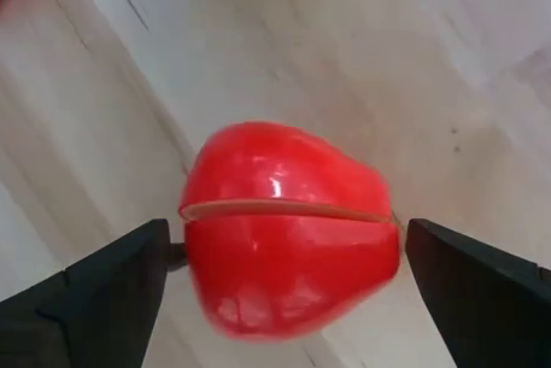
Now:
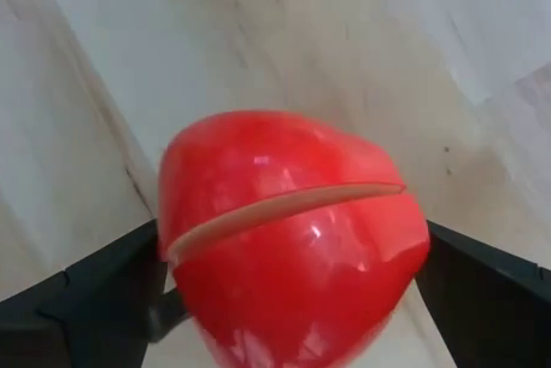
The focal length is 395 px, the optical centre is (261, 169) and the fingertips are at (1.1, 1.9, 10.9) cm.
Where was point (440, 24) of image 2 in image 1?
[440, 21]
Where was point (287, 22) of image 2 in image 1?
[306, 33]
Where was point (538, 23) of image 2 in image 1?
[529, 11]
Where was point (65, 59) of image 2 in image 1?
[127, 81]
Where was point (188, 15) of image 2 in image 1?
[223, 36]
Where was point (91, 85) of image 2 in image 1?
[148, 98]
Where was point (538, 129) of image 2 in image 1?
[537, 106]
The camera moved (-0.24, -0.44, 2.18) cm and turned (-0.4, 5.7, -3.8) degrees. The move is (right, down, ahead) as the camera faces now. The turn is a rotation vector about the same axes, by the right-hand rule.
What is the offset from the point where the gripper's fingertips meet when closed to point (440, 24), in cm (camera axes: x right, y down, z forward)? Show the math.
In image 1: (440, 21)
Lens distortion: small
With the camera's turn undone = (440, 21) rotated by (0.4, -5.7, 3.8) degrees = (404, 34)
Parallax in x = 404 - 440 = -36 px
Pixels from centre = 404 - 261 = 143 px
Depth = (focal length × move right - pixels from centre × move ahead) / parallax = (395 × (-0.24) - 143 × 2.18) / (-36) = (-94.8 - 311.74) / (-36) = -406.54 / (-36) = 11.3 cm
Right of the camera = (x - centre x) × depth / focal length = (440 - 261) × 11.3 / 395 = 5.1 cm
Down from the camera = (y - centre y) × depth / focal length = (24 - 169) × 11.3 / 395 = -4.1 cm
Offset = (right, down, depth) - fingertips = (5.1, -4.1, 11.3) - (1.1, 1.9, 10.9) = (4.0, -6.0, 0.4) cm
Between the fingers? no
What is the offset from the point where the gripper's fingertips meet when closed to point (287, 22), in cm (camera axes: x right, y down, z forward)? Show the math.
In image 1: (306, 33)
Lens distortion: small
With the camera's turn undone = (306, 33) rotated by (0.4, -5.7, 3.8) degrees = (276, 33)
Parallax in x = 276 - 287 = -11 px
Pixels from centre = 276 - 261 = 15 px
Depth = (focal length × move right - pixels from centre × move ahead) / parallax = (395 × (-0.24) - 15 × 2.18) / (-11) = (-94.8 - 32.7) / (-11) = -127.5 / (-11) = 11.6 cm
Right of the camera = (x - centre x) × depth / focal length = (287 - 261) × 11.6 / 395 = 0.8 cm
Down from the camera = (y - centre y) × depth / focal length = (22 - 169) × 11.6 / 395 = -4.3 cm
Offset = (right, down, depth) - fingertips = (0.8, -4.3, 11.6) - (1.1, 1.9, 10.9) = (-0.3, -6.2, 0.7) cm
Between the fingers? no
